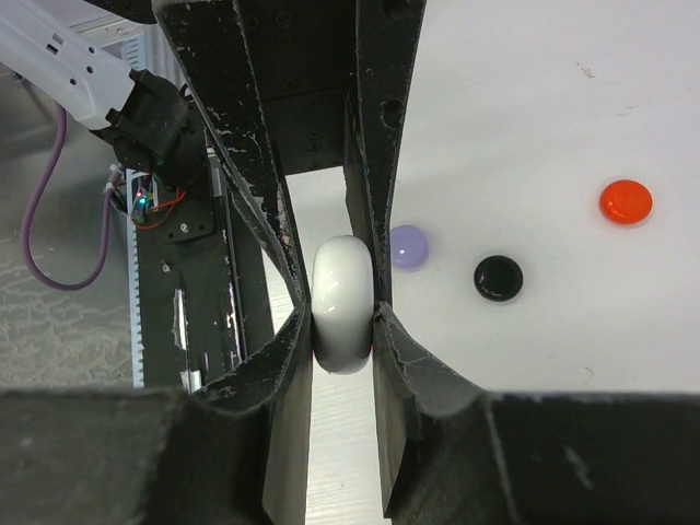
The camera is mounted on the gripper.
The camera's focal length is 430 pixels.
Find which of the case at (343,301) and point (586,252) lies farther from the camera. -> point (586,252)
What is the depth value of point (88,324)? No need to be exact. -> 0.50 metres
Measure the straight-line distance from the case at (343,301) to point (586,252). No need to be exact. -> 0.41 metres
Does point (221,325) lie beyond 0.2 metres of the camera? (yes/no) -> yes
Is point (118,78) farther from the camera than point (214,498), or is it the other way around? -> point (118,78)
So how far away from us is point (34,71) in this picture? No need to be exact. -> 0.36 metres
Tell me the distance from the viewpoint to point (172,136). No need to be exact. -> 0.44 metres
